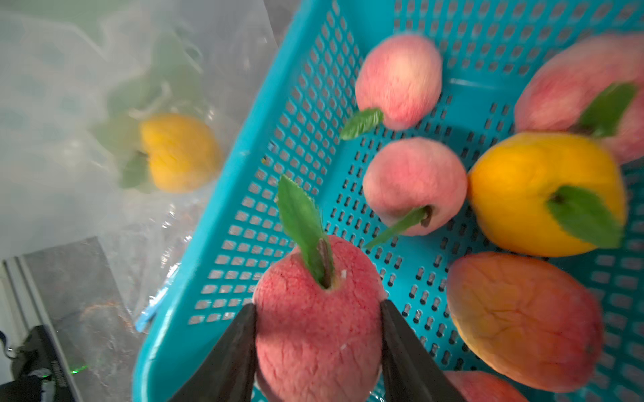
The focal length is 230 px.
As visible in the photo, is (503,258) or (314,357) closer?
(314,357)

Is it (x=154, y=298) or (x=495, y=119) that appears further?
(x=154, y=298)

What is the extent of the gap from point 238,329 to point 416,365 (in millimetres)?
59

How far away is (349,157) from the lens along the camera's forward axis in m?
0.24

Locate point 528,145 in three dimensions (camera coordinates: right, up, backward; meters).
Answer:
(0.127, 0.028, -0.136)

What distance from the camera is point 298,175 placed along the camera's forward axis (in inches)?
7.84

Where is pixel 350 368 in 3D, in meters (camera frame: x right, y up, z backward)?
(0.011, -0.055, -0.076)

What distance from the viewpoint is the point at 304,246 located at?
0.290 ft

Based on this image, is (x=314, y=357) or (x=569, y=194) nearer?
(x=314, y=357)

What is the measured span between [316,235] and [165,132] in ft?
0.59

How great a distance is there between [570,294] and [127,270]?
0.45m

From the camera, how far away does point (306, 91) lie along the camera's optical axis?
18.1 cm

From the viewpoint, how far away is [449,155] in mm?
154

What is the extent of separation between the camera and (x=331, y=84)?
0.660ft

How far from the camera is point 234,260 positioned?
171mm

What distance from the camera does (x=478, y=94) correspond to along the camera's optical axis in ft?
0.68

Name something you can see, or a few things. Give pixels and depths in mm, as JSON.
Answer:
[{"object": "red peach", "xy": [316, 313], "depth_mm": 81}]

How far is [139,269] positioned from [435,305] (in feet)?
1.20
